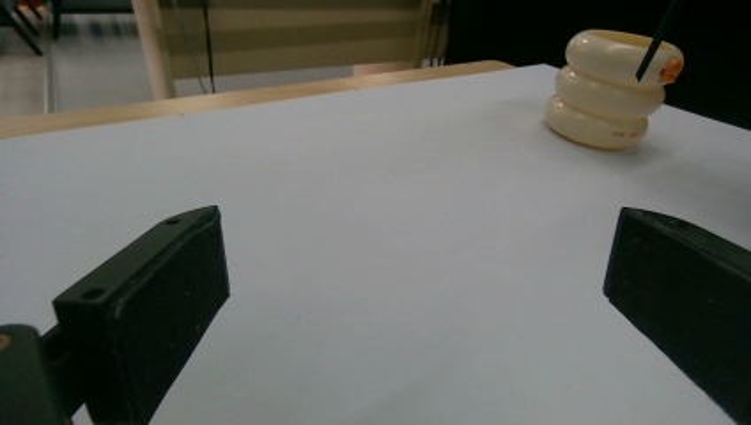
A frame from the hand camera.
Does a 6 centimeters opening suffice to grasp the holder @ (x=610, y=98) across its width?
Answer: no
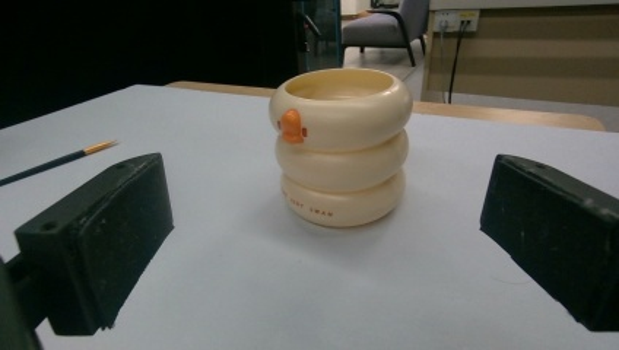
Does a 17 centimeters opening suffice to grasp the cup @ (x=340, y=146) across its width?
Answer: yes
